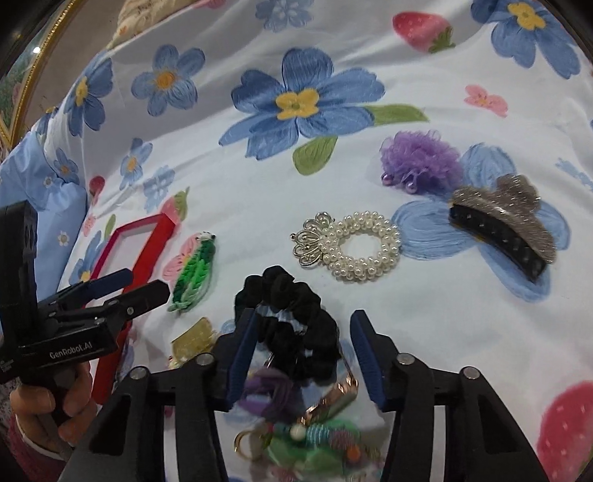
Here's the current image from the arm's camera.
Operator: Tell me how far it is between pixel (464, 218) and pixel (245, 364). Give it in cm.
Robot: 17.2 cm
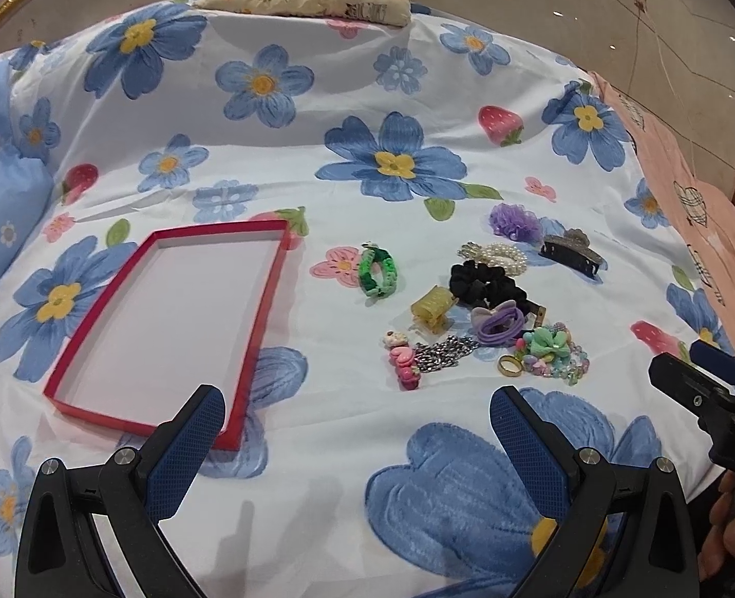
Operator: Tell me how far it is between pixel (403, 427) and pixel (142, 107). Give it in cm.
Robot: 67.2 cm
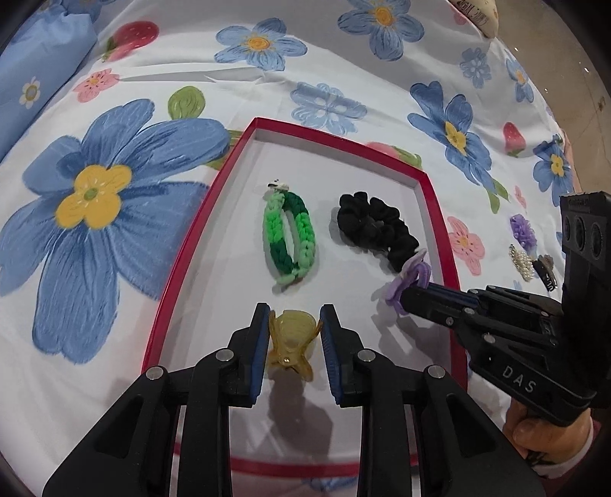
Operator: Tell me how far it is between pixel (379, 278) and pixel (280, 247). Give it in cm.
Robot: 8.7 cm
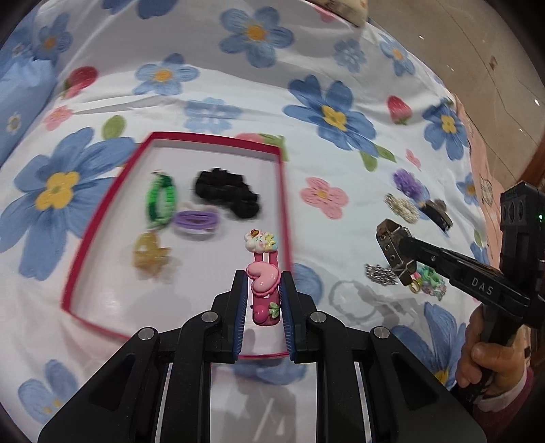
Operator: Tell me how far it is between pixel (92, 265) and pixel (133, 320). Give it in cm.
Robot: 7.6 cm
